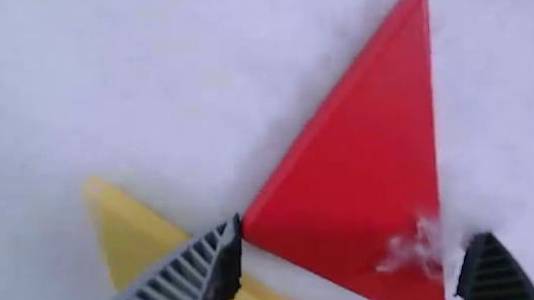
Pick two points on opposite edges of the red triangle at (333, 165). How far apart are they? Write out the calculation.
Actual size ≈ 3.7 cm
Edges: (276, 169), (435, 159)
Size in pixels = √((435 − 276)² + (169 − 159)²) = 159 px
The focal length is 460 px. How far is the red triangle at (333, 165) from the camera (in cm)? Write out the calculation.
Depth = focal length × actual size ÷ size in pixels = 460 × 3.7 ÷ 159 = 10.7 cm
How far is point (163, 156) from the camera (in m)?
0.113
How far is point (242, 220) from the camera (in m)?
0.117
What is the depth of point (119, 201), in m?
0.116
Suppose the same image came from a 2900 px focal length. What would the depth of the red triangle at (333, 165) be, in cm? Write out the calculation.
Depth = focal length × actual size ÷ size in pixels = 2900 × 3.7 ÷ 159 = 67.5 cm
